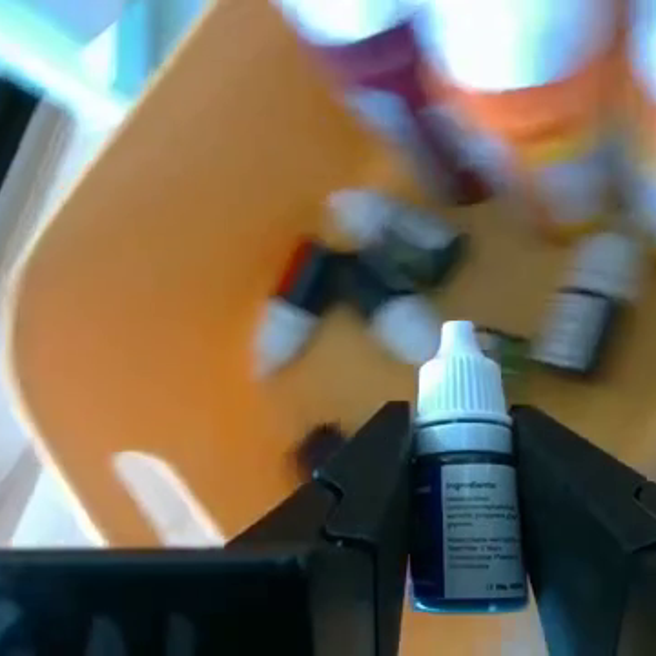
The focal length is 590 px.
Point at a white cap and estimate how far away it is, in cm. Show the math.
Position in the image: (460, 376)
Edge pixels: (420, 372), (500, 372)
Size in the image = 500 − 420 = 80 px
Physical size ≈ 1.4 cm
Distance = focal length × physical size ÷ size in the image = 590 × 1.4 ÷ 80 = 10.3 cm
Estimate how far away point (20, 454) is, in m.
0.245
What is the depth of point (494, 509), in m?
0.088
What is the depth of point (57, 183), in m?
0.265
